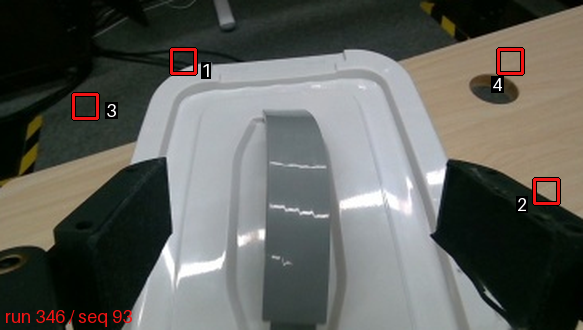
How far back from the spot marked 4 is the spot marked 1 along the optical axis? 107.6 centimetres.
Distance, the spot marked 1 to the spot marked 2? 145.4 centimetres.
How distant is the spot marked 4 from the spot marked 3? 145.0 centimetres.
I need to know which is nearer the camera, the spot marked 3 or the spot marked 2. The spot marked 2.
